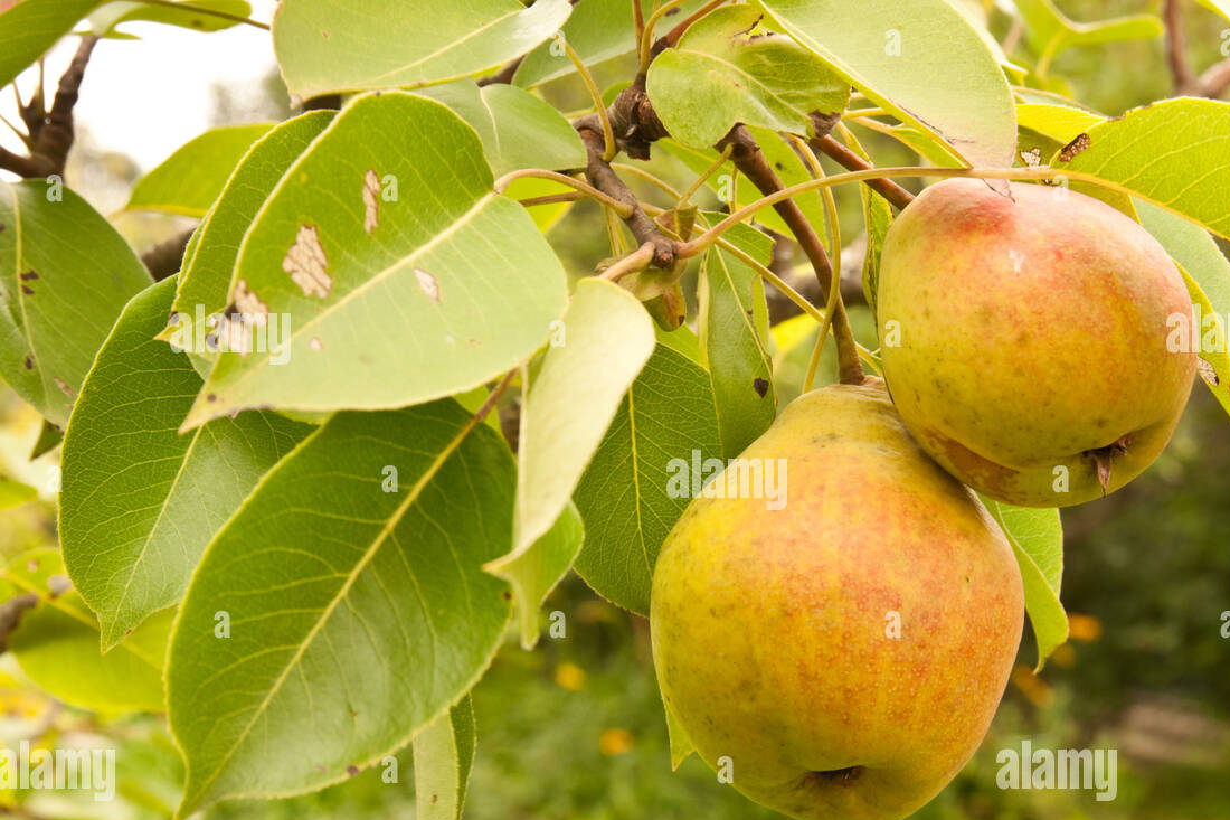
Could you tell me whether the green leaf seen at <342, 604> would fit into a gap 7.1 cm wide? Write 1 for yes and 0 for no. 1
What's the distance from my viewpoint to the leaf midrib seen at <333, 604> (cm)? 31.3
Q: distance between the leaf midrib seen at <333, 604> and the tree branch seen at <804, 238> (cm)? 12.8
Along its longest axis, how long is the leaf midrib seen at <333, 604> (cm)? 8.4
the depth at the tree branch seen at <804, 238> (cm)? 37.3
